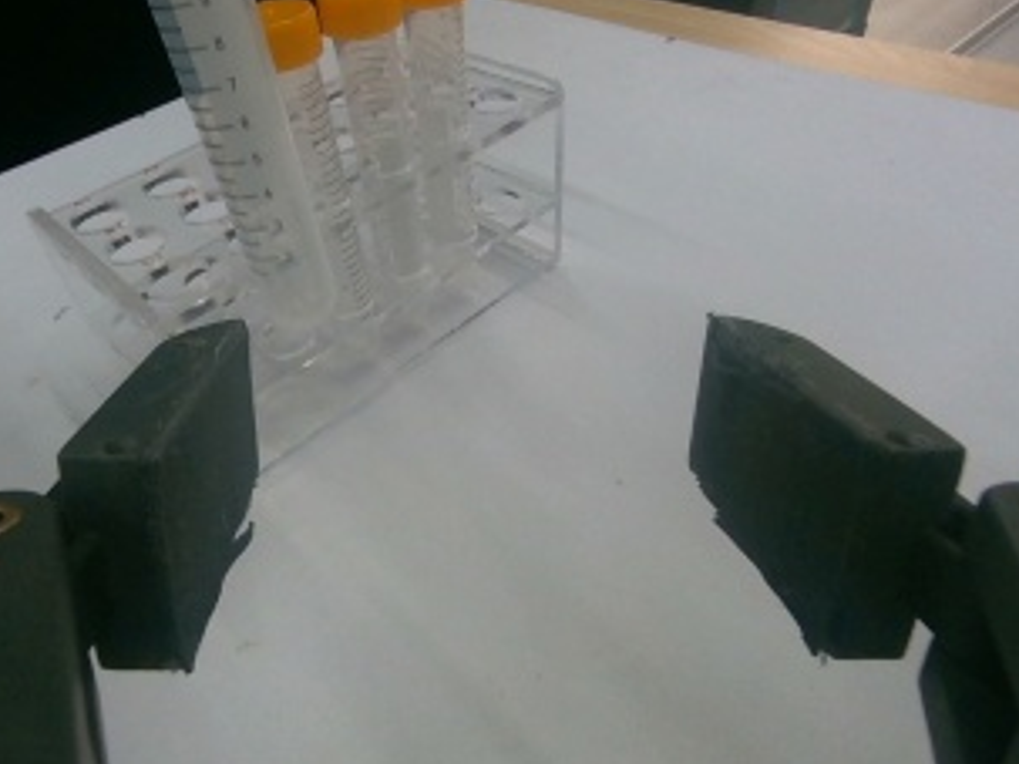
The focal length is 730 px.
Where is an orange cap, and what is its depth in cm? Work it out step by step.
Location: (351, 21)
Edge pixels: (321, 6), (401, 6)
Span in pixels = 401 - 321 = 80 px
Real span ~ 2.0 cm
Distance = focal length * real span / span in pixels = 730 * 2.0 / 80 = 18.2 cm
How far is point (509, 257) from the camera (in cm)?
29.1
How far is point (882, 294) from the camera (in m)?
0.255
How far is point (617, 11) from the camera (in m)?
0.513
